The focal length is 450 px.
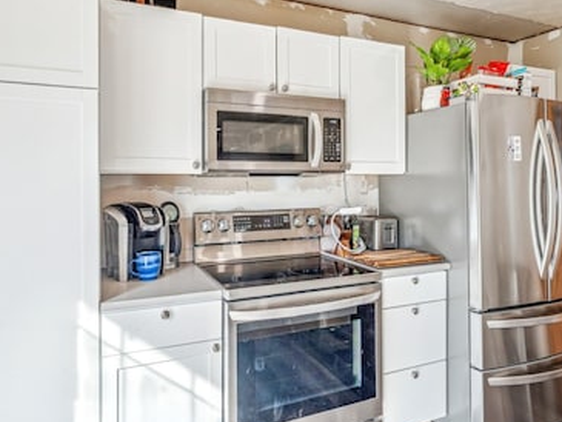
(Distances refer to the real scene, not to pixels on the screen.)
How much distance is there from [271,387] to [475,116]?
1607 mm

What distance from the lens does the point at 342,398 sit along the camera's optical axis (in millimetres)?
2116

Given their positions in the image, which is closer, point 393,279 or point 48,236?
point 48,236

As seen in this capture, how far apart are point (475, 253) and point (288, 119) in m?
1.16

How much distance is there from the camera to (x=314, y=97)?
92.4 inches

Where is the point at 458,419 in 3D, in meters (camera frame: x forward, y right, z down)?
(2.41, 0.94, 1.10)

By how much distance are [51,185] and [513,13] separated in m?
2.97

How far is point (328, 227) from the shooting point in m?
2.77

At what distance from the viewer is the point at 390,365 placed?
2312mm

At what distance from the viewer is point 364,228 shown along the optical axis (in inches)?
107

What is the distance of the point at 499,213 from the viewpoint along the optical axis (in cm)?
229

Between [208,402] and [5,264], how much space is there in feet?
3.12

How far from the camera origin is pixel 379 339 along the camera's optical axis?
220 cm

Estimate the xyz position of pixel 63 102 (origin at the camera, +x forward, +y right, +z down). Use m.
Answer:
(1.64, -0.79, -0.40)

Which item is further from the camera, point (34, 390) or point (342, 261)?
point (342, 261)

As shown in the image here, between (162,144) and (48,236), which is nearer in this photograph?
(48,236)

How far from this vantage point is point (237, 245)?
2517 mm

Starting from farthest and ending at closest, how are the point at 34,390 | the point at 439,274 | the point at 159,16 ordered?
the point at 439,274 > the point at 159,16 > the point at 34,390

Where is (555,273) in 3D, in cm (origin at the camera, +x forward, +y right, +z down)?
(244, 147, 33)

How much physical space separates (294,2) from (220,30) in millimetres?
792

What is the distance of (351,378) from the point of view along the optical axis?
7.09ft

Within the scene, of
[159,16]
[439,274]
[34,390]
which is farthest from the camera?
[439,274]

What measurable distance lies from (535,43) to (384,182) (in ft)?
5.68
